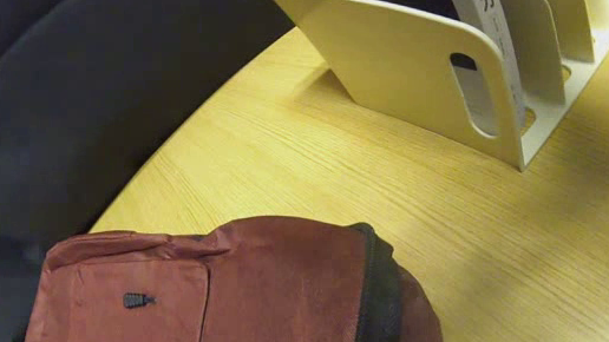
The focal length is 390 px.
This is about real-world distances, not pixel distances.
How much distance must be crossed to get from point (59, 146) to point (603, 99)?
701 millimetres

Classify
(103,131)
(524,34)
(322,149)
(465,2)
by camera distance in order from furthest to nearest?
(103,131)
(322,149)
(524,34)
(465,2)

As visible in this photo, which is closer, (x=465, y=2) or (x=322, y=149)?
(x=465, y=2)

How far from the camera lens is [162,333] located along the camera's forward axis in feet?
0.800

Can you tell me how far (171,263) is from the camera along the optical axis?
28.3 centimetres

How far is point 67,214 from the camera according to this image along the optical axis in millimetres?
553

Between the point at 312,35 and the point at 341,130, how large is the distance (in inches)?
5.12

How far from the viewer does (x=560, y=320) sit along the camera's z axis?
199 millimetres

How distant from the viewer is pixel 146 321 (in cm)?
25.6

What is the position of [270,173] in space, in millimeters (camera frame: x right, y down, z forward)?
(-38, 3, 431)

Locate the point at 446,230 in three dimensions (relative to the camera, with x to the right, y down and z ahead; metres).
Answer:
(0.116, 0.051, 0.289)

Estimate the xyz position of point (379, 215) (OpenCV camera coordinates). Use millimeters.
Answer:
(66, 43, 327)

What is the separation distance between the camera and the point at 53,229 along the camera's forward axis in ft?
1.779

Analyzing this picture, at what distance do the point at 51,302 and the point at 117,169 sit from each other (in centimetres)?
32.6

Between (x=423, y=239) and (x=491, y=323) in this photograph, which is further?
(x=423, y=239)

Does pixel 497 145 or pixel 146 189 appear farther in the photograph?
pixel 146 189

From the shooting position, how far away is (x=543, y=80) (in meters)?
0.293

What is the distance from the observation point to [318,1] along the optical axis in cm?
27.2

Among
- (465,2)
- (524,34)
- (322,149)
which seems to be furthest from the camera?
(322,149)

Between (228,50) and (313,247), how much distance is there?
1.726 feet

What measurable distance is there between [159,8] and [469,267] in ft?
1.818

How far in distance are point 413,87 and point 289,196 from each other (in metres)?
0.179

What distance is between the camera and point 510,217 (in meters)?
0.269
